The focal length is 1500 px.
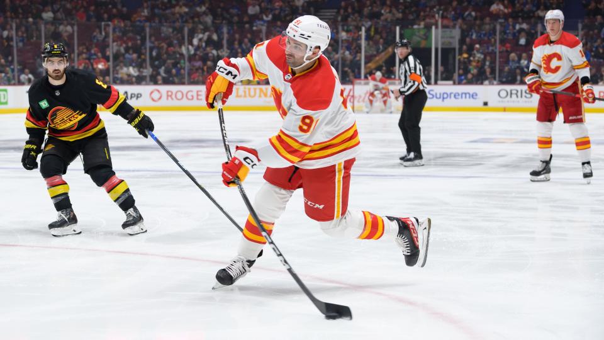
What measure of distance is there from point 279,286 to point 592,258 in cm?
170

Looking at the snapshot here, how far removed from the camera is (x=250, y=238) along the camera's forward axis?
5.91 m

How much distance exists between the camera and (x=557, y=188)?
11.4 m

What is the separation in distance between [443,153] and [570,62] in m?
4.62

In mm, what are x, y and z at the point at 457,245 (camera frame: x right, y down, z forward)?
(776, 375, 7495)

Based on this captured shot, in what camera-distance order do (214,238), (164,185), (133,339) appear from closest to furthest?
(133,339)
(214,238)
(164,185)

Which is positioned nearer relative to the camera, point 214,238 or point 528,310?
point 528,310

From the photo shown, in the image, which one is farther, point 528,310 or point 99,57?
point 99,57

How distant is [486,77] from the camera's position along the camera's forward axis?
32030 millimetres

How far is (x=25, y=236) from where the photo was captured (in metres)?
7.88

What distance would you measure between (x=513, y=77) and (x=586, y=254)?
25102 mm

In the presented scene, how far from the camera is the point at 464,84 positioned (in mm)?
32061

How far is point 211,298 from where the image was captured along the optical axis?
18.4 ft

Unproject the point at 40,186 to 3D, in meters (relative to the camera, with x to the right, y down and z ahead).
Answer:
(-2.00, 0.12, 11.50)

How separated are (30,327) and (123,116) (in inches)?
120

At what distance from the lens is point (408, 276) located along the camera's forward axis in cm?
624

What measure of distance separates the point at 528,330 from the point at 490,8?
36.1 meters

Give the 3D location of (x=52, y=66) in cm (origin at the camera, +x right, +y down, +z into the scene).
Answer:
(-126, -52, 759)

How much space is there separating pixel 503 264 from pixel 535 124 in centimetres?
1812

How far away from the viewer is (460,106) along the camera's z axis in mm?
31999

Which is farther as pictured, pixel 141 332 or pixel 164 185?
pixel 164 185

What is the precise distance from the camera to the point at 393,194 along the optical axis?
10.9 metres

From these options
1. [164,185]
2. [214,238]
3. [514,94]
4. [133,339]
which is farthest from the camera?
[514,94]
